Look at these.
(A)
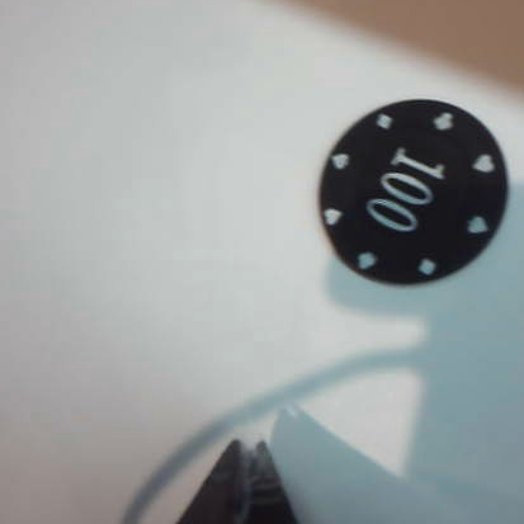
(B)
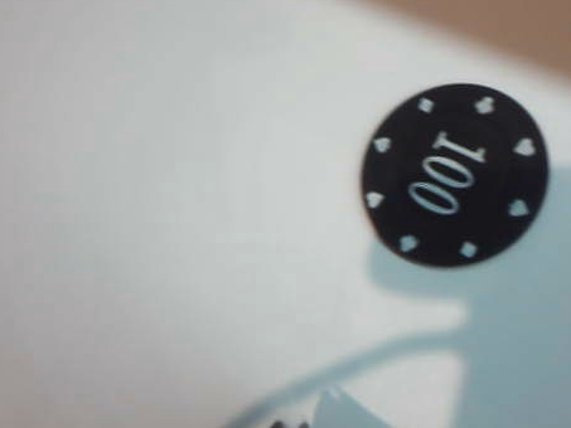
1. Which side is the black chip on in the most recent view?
right
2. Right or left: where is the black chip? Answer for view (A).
right
